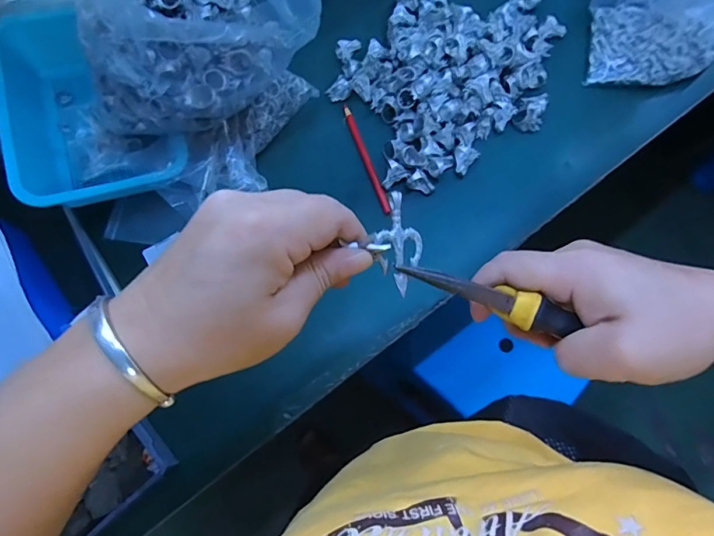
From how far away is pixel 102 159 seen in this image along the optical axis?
1.920 ft

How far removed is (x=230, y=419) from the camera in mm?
522

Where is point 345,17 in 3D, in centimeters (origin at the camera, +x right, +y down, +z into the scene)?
(-1.9, -42.9, 76.5)

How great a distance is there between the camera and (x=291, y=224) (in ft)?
0.584

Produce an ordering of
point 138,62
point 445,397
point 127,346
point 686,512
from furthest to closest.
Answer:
point 445,397, point 138,62, point 686,512, point 127,346

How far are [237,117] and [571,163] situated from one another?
17.51 inches

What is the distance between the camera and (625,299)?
0.206 metres

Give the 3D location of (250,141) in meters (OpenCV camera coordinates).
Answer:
(-0.134, -0.158, 0.560)

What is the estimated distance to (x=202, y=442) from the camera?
0.517m

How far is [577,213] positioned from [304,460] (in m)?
1.136

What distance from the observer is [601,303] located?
8.36 inches

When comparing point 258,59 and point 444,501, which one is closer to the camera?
point 444,501

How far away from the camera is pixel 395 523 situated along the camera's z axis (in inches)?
8.16

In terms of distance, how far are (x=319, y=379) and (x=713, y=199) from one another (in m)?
1.261

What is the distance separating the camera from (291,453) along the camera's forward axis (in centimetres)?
113.6

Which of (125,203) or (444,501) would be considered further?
(125,203)

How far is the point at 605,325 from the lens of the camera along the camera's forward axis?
0.706 feet

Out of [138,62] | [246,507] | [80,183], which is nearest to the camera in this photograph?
[138,62]

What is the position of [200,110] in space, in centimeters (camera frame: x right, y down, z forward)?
(-17.1, -17.2, 49.0)

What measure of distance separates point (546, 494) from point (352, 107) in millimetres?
534

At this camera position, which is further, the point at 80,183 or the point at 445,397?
the point at 445,397

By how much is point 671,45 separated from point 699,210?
85.1cm

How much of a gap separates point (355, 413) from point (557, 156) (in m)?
0.815
